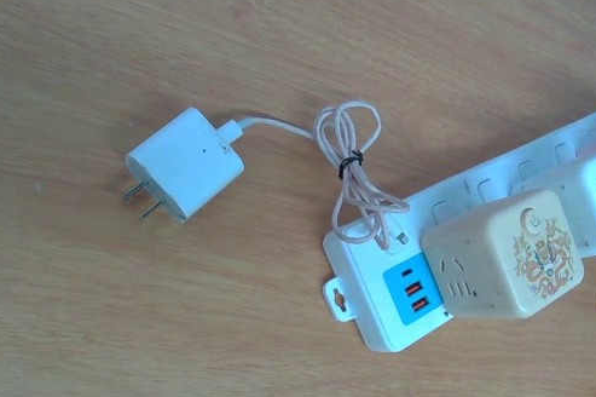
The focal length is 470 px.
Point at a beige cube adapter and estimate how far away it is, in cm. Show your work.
Position in the image: (504, 260)
Edges: (439, 286), (571, 235)
Apparent size = sqrt((571 - 439)^2 + (286 - 235)^2) = 142 px
Actual size ≈ 7.4 cm
Distance = focal length * actual size / apparent size = 470 * 7.4 / 142 = 24.5 cm
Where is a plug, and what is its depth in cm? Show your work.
Position in the image: (184, 165)
Edges: (150, 193), (234, 122)
Apparent size = sqrt((234 - 150)^2 + (193 - 122)^2) = 110 px
Actual size ≈ 6.0 cm
Distance = focal length * actual size / apparent size = 470 * 6.0 / 110 = 25.6 cm
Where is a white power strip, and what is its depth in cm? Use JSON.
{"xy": [364, 294], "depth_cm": 26.6}
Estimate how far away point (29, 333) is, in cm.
22.2
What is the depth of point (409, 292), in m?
0.276
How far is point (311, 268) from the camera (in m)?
0.285
